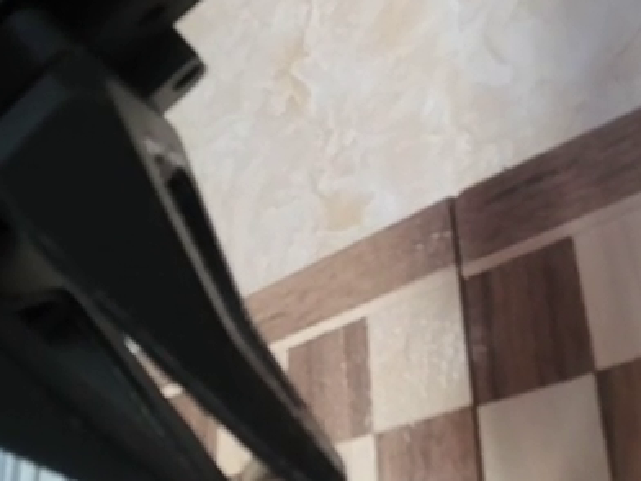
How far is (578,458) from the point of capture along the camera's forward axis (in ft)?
0.512

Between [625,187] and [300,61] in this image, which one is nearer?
[625,187]

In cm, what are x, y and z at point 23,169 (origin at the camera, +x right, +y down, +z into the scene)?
(-3.9, -0.9, 10.5)

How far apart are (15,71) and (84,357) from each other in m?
0.059

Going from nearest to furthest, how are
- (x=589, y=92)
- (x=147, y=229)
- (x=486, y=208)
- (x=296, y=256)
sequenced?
(x=147, y=229) → (x=486, y=208) → (x=589, y=92) → (x=296, y=256)

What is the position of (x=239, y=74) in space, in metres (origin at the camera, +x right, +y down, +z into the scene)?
(-0.034, -0.070, 0.348)

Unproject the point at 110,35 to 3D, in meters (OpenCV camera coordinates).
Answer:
(-0.036, -0.035, 0.137)

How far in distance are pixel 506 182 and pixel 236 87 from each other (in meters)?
0.180

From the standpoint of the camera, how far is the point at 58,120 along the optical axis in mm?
105

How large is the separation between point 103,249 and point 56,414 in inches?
0.99

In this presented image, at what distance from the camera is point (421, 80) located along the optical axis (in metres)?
0.265

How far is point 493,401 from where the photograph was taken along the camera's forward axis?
0.175m

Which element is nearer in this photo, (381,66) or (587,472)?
(587,472)

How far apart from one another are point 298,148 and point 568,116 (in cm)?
11.1

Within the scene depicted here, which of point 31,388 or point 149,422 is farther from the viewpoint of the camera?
point 149,422

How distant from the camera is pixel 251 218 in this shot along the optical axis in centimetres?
30.6

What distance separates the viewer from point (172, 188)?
0.155m

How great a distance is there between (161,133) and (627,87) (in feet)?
0.417

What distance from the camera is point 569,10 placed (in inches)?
9.01

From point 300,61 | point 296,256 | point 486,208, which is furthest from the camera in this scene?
point 300,61

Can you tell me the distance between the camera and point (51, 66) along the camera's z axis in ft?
0.354

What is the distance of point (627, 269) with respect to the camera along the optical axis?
0.534ft

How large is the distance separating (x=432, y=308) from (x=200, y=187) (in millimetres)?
166
